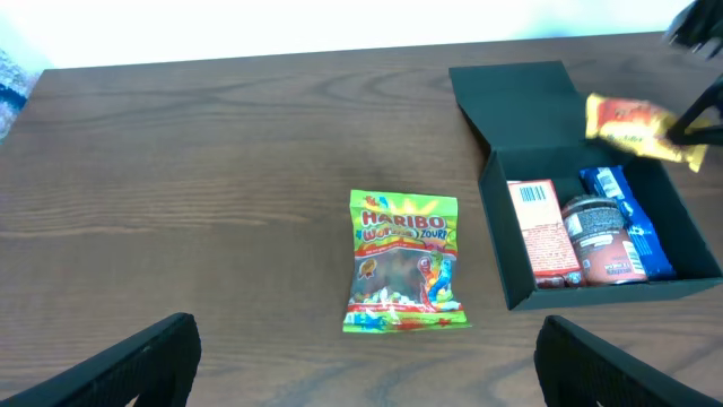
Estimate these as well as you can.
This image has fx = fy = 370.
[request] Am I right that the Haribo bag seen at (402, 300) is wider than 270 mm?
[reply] no
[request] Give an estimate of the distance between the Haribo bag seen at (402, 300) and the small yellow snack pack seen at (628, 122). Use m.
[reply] About 0.301 m.
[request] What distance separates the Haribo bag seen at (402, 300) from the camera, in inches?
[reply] Depth: 16.3 in.
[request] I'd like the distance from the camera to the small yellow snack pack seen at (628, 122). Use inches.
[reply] Roughly 14.7 in.
